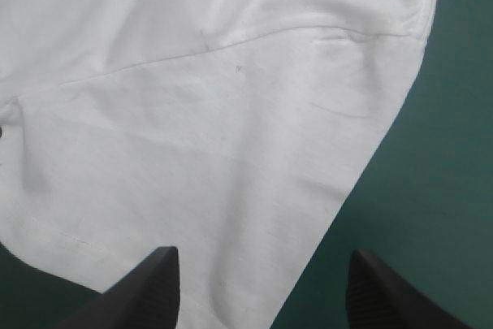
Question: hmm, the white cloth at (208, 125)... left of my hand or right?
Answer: Left

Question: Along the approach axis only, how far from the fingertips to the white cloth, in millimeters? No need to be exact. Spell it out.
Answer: One hundred three millimetres

